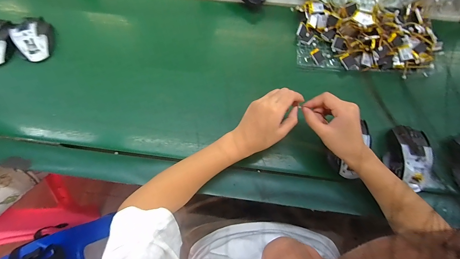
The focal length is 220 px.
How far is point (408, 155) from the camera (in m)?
0.359
